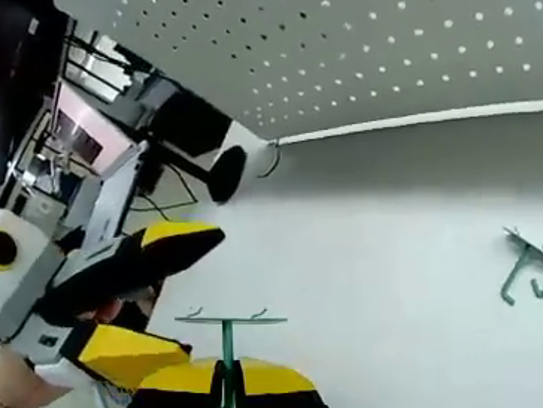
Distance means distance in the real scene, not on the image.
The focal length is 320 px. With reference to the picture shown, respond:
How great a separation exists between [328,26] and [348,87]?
0.251 feet

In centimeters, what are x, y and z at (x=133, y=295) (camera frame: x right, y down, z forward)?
(-9.0, 6.1, 18.8)

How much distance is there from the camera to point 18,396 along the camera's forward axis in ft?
0.479

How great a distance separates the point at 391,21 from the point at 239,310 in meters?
0.337

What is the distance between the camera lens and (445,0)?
157mm

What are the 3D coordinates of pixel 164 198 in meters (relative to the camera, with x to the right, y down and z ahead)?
(-1.024, -0.060, 2.922)

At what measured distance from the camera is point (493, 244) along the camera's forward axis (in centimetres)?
19.2

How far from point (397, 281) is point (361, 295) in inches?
1.38

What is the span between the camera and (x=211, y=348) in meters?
0.363

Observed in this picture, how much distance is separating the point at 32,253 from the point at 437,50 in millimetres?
327

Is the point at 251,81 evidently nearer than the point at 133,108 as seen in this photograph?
Yes

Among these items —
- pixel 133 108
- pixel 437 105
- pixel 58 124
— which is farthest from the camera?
pixel 133 108

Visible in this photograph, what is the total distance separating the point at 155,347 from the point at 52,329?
0.246 feet

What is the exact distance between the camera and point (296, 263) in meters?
0.335

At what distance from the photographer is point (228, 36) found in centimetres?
27.5

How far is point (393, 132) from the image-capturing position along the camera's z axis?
31.4cm

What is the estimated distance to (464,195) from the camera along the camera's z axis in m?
0.226

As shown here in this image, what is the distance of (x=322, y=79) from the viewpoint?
0.964ft

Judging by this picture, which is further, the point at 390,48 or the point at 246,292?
the point at 246,292

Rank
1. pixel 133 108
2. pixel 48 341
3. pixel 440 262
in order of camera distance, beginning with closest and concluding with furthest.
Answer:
pixel 48 341 < pixel 440 262 < pixel 133 108

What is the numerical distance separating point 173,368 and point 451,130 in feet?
0.955

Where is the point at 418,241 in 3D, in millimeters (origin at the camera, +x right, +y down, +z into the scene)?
(124, 30, 243)

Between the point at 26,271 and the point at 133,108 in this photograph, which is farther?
the point at 133,108
